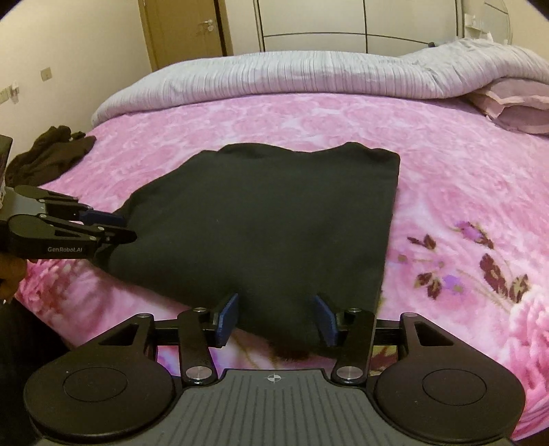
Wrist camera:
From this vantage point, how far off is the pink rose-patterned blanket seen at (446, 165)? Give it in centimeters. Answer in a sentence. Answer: The estimated depth of the pink rose-patterned blanket seen at (446, 165) from the camera is 31.3 cm.
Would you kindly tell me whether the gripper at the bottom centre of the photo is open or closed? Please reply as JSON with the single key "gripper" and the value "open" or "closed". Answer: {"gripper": "open"}
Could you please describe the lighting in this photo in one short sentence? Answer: The scene is evenly and brightly lit.
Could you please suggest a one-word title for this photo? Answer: Laundry
